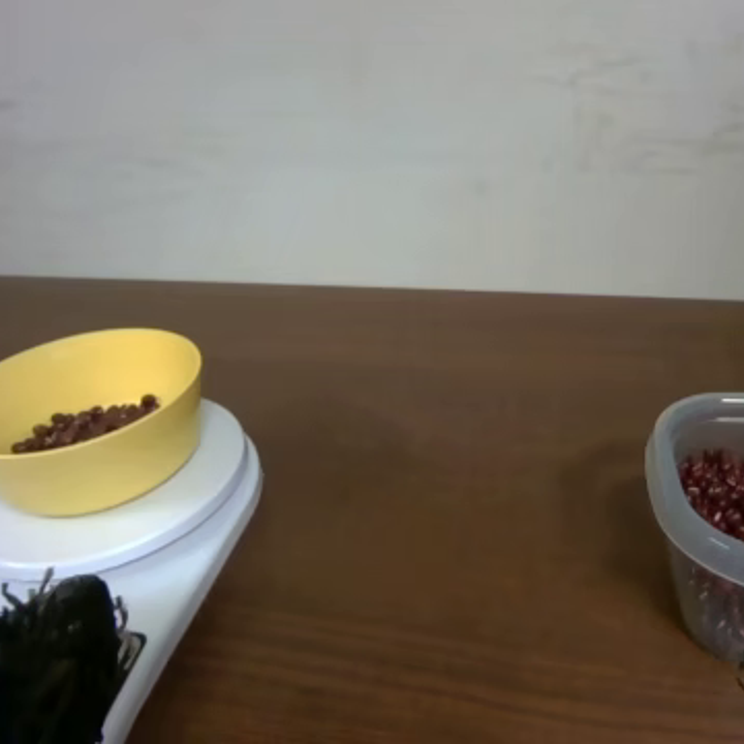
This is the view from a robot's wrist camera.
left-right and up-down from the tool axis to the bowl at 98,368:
197 mm to the left / 85 mm down
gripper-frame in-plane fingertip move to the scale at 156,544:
132 mm to the left / 128 mm down
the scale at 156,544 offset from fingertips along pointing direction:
172 mm
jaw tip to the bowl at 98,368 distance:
346 mm
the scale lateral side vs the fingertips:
Left
